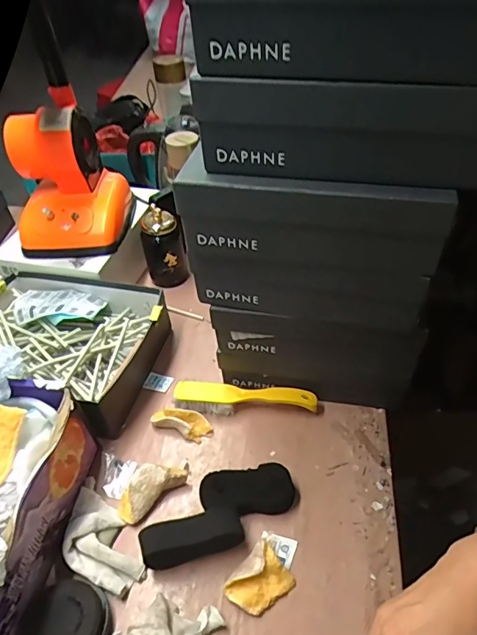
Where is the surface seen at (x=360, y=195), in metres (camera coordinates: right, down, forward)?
(0.124, -0.123, 0.476)

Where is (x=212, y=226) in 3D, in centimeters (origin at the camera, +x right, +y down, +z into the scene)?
(-2.9, -10.2, 54.7)

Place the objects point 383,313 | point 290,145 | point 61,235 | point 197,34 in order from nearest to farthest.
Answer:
1. point 197,34
2. point 290,145
3. point 383,313
4. point 61,235

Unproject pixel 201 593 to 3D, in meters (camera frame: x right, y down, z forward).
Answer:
(-0.047, 0.344, 0.556)

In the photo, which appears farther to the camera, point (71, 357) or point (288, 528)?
point (71, 357)

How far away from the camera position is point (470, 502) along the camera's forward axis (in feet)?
3.86

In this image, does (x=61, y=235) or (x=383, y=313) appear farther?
(x=61, y=235)

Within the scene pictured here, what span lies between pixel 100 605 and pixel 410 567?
1095mm

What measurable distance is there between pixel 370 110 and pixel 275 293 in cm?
23.5

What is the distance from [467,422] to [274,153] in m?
0.95

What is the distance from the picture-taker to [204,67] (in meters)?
0.45

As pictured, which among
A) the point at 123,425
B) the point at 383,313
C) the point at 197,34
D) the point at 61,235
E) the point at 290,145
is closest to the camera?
the point at 197,34

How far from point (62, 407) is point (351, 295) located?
394mm

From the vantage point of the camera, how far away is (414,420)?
1.14 metres

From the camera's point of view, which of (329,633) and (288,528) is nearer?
(329,633)

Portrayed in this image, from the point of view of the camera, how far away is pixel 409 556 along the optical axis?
1288 millimetres

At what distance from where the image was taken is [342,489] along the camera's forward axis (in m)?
0.63

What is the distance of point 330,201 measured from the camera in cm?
48.5

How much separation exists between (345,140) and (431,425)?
904 millimetres

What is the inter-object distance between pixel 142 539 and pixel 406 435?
848mm

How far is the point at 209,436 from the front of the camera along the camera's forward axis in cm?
72.0

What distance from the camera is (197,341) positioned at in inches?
33.62

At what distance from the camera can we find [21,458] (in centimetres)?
58.8
